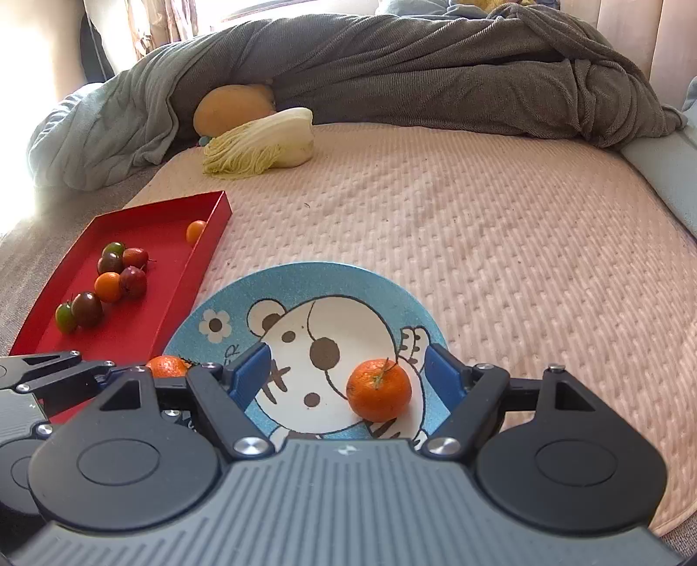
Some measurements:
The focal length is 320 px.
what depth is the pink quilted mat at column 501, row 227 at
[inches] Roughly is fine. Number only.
12
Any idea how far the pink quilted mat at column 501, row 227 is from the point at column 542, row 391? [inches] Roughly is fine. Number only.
11
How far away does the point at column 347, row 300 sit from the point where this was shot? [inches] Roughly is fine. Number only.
10
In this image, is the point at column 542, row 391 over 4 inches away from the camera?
No
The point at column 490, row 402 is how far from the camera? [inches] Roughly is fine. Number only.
3
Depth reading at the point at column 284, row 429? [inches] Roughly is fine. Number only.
8
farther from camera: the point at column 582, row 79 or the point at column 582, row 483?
point at column 582, row 79
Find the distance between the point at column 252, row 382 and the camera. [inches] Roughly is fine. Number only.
4
